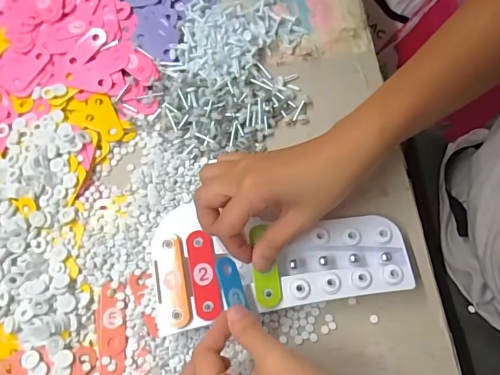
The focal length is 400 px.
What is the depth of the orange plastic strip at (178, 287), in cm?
36.4
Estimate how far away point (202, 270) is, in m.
0.36
